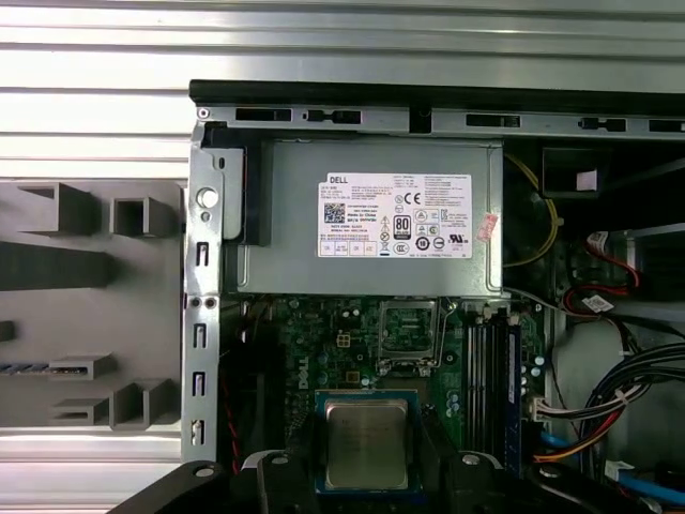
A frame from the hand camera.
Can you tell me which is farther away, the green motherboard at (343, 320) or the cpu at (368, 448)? the green motherboard
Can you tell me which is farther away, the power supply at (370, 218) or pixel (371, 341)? pixel (371, 341)
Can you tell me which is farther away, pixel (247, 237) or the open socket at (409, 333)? the open socket at (409, 333)
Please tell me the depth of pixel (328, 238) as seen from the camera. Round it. 21 centimeters
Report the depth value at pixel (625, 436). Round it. 37 centimeters
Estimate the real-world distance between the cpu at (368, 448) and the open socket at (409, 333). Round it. 21 centimeters
